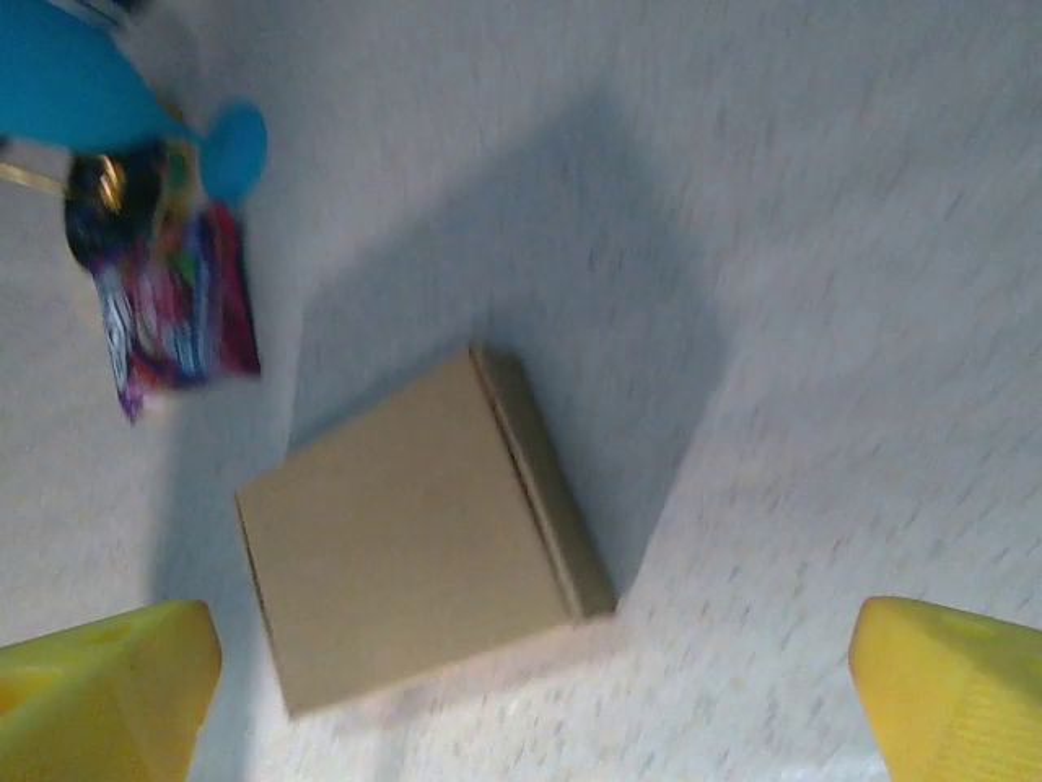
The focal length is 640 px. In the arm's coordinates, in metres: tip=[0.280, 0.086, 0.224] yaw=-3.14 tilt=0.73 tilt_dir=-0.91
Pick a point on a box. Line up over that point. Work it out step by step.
Box: pixel (417, 541)
Where the gripper would land: (765, 513)
Error right in the image ≈ -0.159 m
Error up in the image ≈ -0.016 m
Image right, in the arm's axes = (cos(yaw), sin(yaw)) = (cos(-3.14), sin(-3.14)) = (-1.000, -0.002)
Image up, in the arm's axes = (-sin(yaw), cos(yaw)) = (0.002, -1.000)
Move = error right * image right + error up * image up = -0.159 * (-1.000, -0.002) + (-0.016) * (0.002, -1.000) = (0.159, 0.016) m
Target = tip + move = (0.280, 0.086) + (0.159, 0.016) = (0.439, 0.102) m
Distance to move = sqrt(0.159^2 + 0.016^2) = 0.160 m
Lined up already (within 0.02 m)? 0.160 >= 0.02, so no
